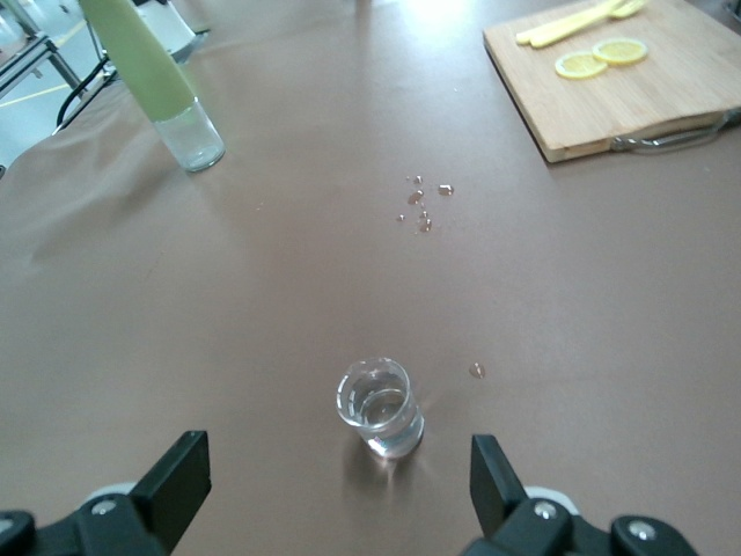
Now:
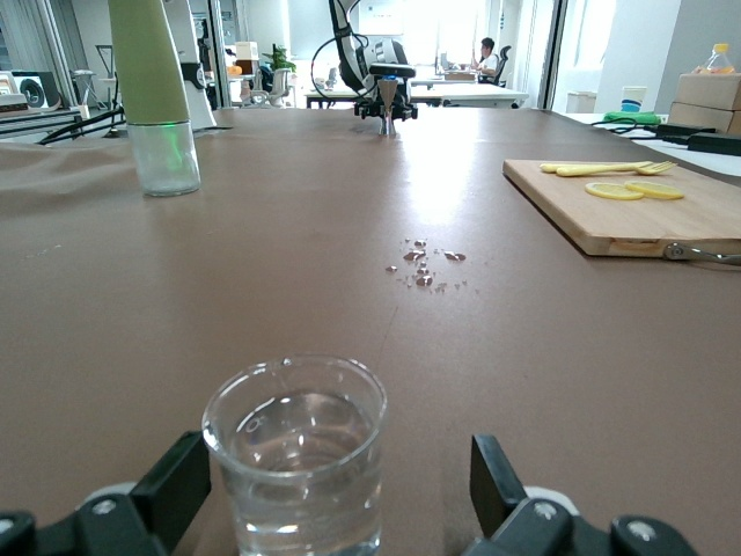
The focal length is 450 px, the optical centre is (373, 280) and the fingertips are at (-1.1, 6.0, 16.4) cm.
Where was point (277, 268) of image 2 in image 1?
[321, 237]
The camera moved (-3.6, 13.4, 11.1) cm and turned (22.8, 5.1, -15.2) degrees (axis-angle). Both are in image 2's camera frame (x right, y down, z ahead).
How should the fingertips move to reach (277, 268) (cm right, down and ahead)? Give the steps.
Match in image 1: (321, 237)
Lens distortion: small
With the camera's turn undone = (321, 237) rotated by (-22.8, -5.1, 15.2) degrees = (266, 400)
Disparity in y = 400 - 268 = 132 px
Pixels from centre = 400 - 280 = 120 px
Depth = (focal length × move down - pixels from centre × move ahead) / disparity = (450 × 13.4 - 120 × 11.1) / 132 = (6030 - 1332) / 132 = 4698 / 132 = 35.6 cm
Right of the camera = (x - centre x) × depth / focal length = (277 - 373) × 35.6 / 450 = -7.6 cm
Down from the camera = (y - centre y) × depth / focal length = (268 - 280) × 35.6 / 450 = -0.9 cm
Offset = (right, down, depth) - fingertips = (-7.6, -0.9, 35.6) - (-1.1, 6.0, 16.4) = (-6.5, -6.9, 19.2) cm
Between the fingers? no
